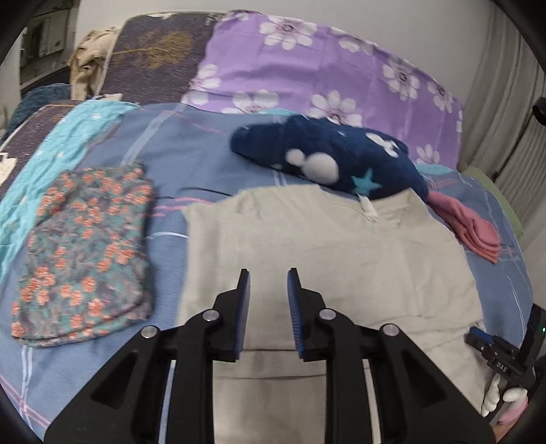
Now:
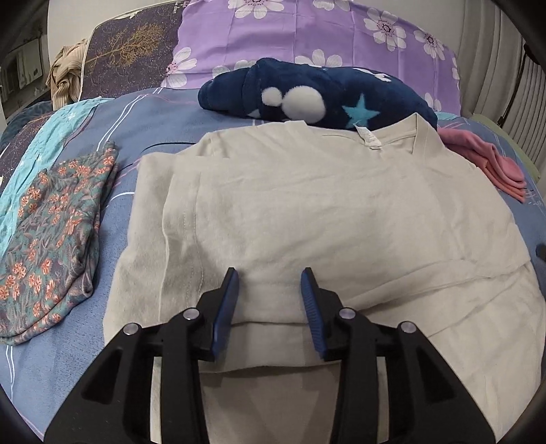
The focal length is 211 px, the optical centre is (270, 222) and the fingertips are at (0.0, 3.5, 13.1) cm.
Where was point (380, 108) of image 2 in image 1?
[383, 182]
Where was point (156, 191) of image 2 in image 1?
[208, 243]
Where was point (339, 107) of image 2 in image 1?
[349, 176]
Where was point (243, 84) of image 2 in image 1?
[274, 141]
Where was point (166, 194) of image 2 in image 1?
[216, 247]
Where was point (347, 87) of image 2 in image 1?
[360, 161]
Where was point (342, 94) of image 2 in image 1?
[354, 166]
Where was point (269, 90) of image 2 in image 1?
[294, 151]
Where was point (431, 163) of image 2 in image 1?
[413, 235]
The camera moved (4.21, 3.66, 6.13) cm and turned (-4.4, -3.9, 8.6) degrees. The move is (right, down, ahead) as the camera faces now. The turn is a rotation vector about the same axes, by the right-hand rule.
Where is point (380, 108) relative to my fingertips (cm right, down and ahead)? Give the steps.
Same point in image 1: (383, 182)
Lens distortion: too large to triangulate
Depth by eye: about 22.7 cm
Right of the camera: about 15.0 cm
Down from the camera: about -15.6 cm
From the fingertips = (right, down, depth) - fingertips = (15.0, -15.6, 22.7) - (0.0, 3.5, 13.1) = (15.0, -19.1, 9.6) cm
Is that point where the fingertips would close? no
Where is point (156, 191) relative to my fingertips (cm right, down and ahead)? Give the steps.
Same point in image 1: (208, 243)
Lens distortion: too large to triangulate
Depth by eye: about 14.1 cm
Right of the camera: about -8.6 cm
Down from the camera: about -2.4 cm
From the fingertips = (right, down, depth) - fingertips = (-8.6, -2.4, 14.1) - (0.0, 3.5, 13.1) = (-8.6, -5.9, 1.0) cm
Is that point where the fingertips would close? no
